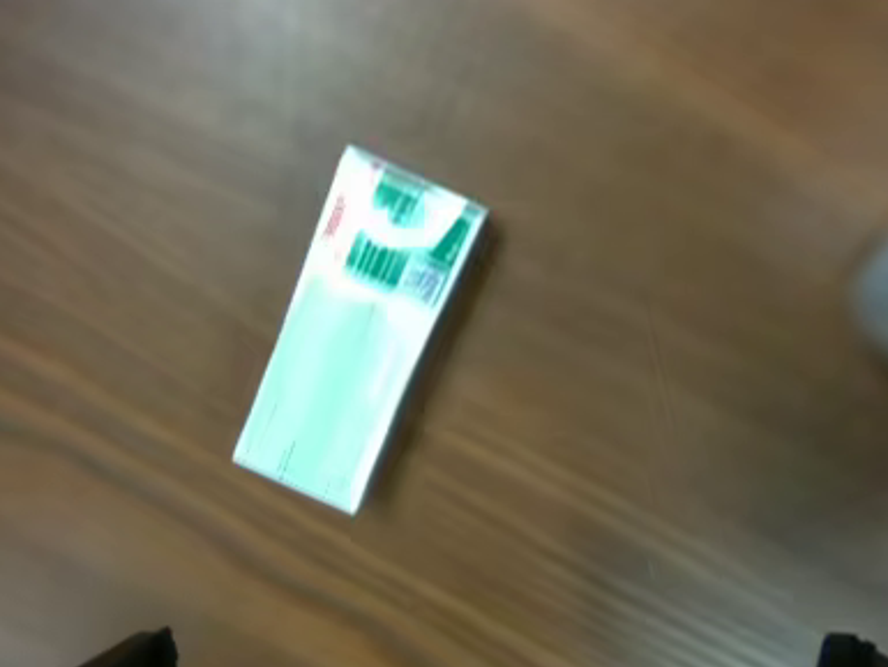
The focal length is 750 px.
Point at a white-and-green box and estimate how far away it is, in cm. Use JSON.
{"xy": [397, 229], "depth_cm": 24.8}
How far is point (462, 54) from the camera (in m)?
0.255
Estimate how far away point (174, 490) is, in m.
0.310
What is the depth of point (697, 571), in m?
0.309
